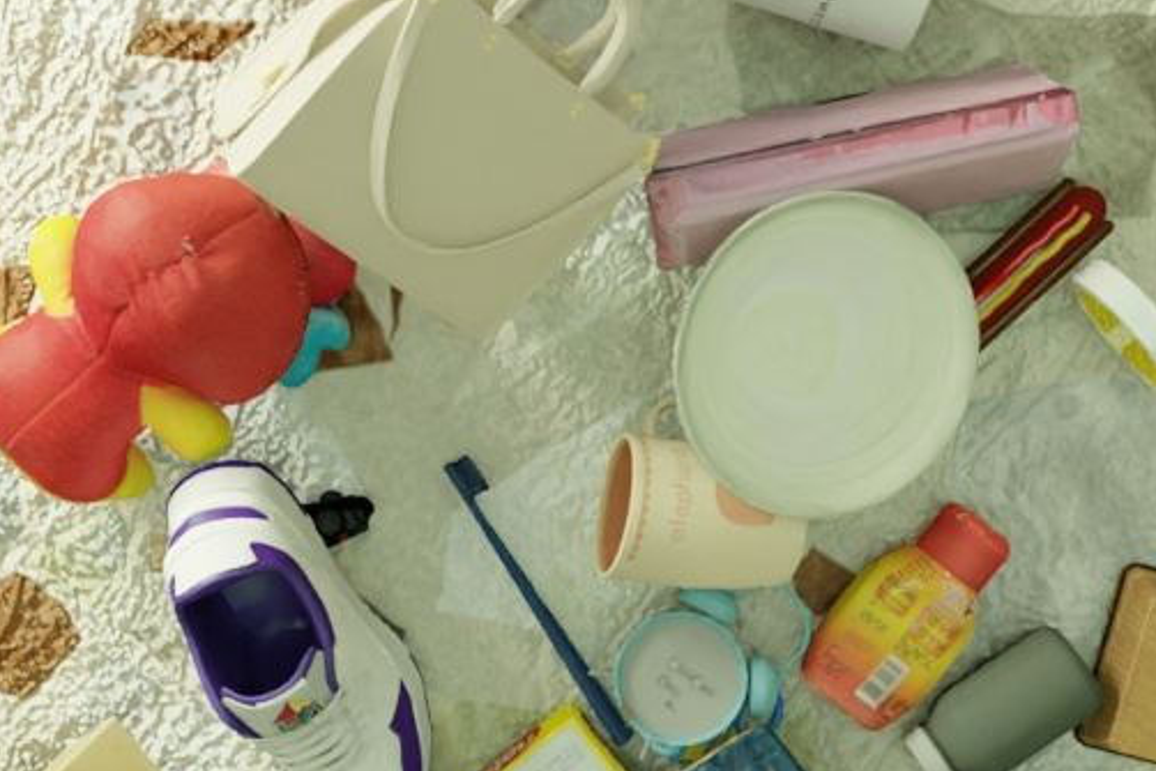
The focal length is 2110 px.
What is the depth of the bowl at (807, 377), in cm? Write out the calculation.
Opposite edges: (822, 192), (822, 521)
Real size across the view ≈ 17.8 cm
Size in the image = 521 − 192 = 329 px
Depth = focal length × real size ÷ size in the image = 2110 × 17.8 ÷ 329 = 114.2 cm
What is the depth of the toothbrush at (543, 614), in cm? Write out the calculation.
Opposite edges: (455, 458), (622, 747)
Real size across the view ≈ 18.9 cm
Size in the image = √((622 − 455)² + (747 − 458)²) = 334 px
Depth = focal length × real size ÷ size in the image = 2110 × 18.9 ÷ 334 = 119.4 cm
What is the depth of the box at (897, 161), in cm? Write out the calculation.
Opposite edges: (647, 208), (1079, 114)
Real size across the view ≈ 23.9 cm
Size in the image = √((1079 − 647)² + (208 − 114)²) = 442 px
Depth = focal length × real size ÷ size in the image = 2110 × 23.9 ÷ 442 = 114.1 cm
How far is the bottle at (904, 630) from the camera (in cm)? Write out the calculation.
Opposite edges: (983, 518), (836, 707)
Real size across the view ≈ 13.6 cm
Size in the image = √((983 − 836)² + (707 − 518)²) = 239 px
Depth = focal length × real size ÷ size in the image = 2110 × 13.6 ÷ 239 = 120.1 cm
